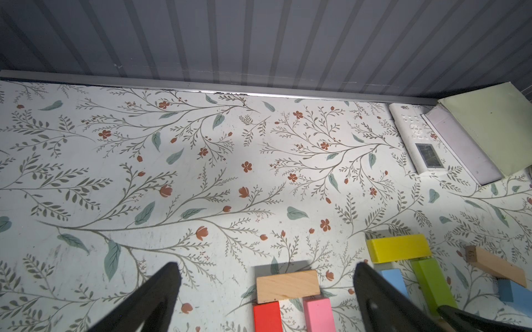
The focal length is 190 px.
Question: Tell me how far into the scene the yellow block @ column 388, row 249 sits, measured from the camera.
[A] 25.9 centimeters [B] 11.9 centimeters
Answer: A

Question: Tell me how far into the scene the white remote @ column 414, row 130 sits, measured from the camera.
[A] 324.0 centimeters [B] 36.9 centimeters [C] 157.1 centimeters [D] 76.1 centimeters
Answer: B

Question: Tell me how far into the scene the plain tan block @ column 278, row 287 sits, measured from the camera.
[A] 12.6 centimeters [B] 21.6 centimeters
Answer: B

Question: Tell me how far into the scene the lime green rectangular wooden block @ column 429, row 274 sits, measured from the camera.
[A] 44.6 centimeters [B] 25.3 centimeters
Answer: B

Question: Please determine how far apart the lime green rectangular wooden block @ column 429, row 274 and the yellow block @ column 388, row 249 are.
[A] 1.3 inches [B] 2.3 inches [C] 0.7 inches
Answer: B

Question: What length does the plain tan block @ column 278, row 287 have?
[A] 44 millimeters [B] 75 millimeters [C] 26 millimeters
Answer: B

